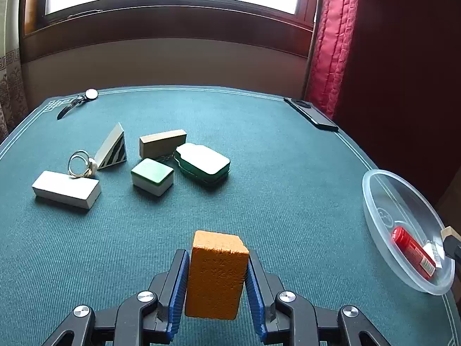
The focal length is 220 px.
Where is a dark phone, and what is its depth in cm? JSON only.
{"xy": [302, 107], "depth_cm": 48.8}
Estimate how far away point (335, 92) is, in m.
0.47
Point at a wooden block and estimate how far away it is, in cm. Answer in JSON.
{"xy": [162, 143], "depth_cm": 25.1}
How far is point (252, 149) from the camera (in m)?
0.31
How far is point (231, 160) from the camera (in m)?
0.28
